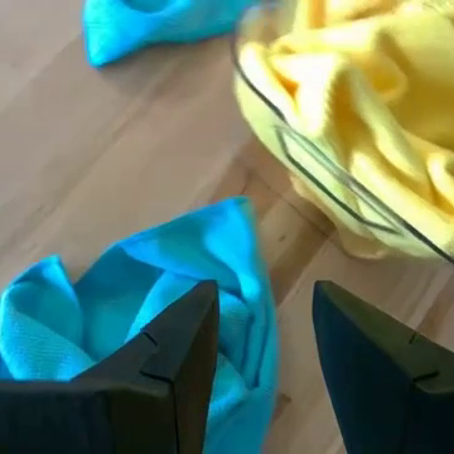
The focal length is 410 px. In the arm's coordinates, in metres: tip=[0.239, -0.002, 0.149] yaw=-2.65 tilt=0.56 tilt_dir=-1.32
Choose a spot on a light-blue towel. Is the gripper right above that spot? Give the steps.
Light-blue towel: at (125, 24)
Spot straight below the gripper: (215, 307)
Offset right in the image ≈ -0.062 m
Offset up in the image ≈ 0.177 m
Image right, in the arm's axes = (cos(yaw), sin(yaw)) = (cos(-2.65), sin(-2.65)) = (-0.882, -0.472)
Image up, in the arm's axes = (-sin(yaw), cos(yaw)) = (0.472, -0.882)
Move = offset right × image right + offset up × image up = -0.062 × (-0.882, -0.472) + 0.177 × (0.472, -0.882) = (0.138, -0.127) m
New position = tip + move = (0.239, -0.002) + (0.138, -0.127) = (0.377, -0.129) m
Length of the move = √(0.138² + (-0.127)²) = 0.188 m
Lined up (within 0.02 m)? 0.188 ≥ 0.02, so no
